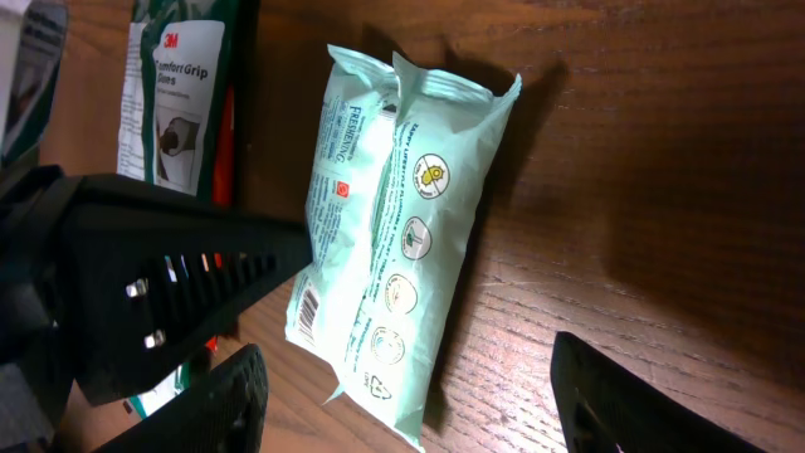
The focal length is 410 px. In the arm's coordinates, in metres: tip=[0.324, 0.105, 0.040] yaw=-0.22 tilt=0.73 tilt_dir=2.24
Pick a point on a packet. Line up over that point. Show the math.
Packet: pixel (375, 285)
Going straight down, the gripper lands at: (488, 329)
Offset right in the picture ≈ -0.029 m
Offset up in the picture ≈ 0.015 m
Picture right, in the arm's axes = (cos(yaw), sin(yaw)) = (cos(-0.22), sin(-0.22)) = (0.976, -0.218)
Picture up, in the arm's axes = (-sin(yaw), cos(yaw)) = (0.218, 0.976)
Move = offset right * picture right + offset up * picture up = -0.029 * (0.976, -0.218) + 0.015 * (0.218, 0.976) = (-0.025, 0.021) m
Target = tip + move = (0.324, 0.105) + (-0.025, 0.021) = (0.299, 0.126) m
Distance to move = sqrt((-0.025)^2 + 0.021^2) = 0.033 m
Lined up before moving (within 0.02 m)? 0.033 >= 0.02, so no
